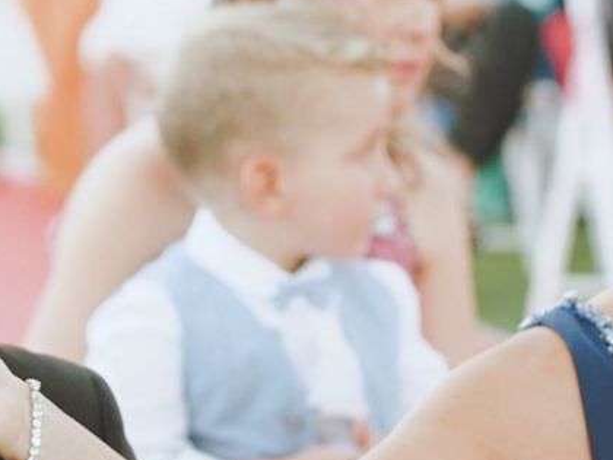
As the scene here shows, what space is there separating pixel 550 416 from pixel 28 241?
394 inches

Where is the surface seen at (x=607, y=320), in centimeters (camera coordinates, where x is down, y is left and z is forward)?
(11, -35, 315)

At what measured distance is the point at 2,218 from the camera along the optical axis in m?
14.1

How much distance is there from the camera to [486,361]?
3095 mm

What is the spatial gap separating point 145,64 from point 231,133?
19.9 ft

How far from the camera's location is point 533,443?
3038mm

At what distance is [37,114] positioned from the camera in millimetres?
15363

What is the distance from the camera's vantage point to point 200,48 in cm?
446

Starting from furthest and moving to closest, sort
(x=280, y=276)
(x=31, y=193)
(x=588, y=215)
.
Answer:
(x=31, y=193), (x=588, y=215), (x=280, y=276)

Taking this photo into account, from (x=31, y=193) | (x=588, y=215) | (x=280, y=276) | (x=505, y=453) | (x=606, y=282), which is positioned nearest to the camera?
(x=505, y=453)

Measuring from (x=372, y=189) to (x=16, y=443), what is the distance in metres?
1.84

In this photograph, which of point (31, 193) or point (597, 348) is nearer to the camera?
point (597, 348)

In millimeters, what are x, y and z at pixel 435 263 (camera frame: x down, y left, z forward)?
(62, -239, 4963)

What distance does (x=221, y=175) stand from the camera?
4.40 meters

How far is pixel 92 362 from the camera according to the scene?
13.2 feet

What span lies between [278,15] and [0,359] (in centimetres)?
181

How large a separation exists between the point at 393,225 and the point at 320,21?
1.79 feet

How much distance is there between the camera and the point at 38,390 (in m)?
2.73

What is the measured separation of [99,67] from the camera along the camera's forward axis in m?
11.1

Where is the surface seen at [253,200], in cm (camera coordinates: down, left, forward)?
(-5, 9, 433)

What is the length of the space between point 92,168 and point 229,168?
0.52 m

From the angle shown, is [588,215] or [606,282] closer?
[606,282]

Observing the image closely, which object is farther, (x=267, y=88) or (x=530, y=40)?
(x=530, y=40)
